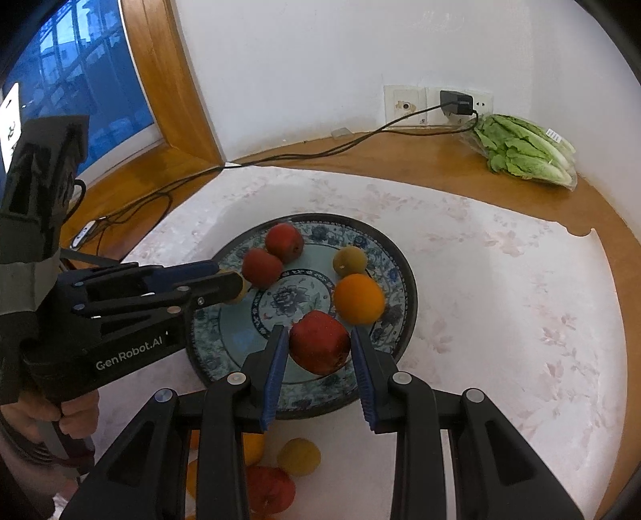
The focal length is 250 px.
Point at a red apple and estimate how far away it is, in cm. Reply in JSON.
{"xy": [319, 342], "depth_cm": 11.4}
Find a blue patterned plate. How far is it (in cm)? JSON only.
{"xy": [228, 333], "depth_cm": 17.5}
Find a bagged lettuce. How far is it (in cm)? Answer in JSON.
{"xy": [515, 145], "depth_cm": 25.6}
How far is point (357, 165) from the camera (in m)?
0.336
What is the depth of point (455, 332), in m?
0.152
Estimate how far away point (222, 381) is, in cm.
7.3
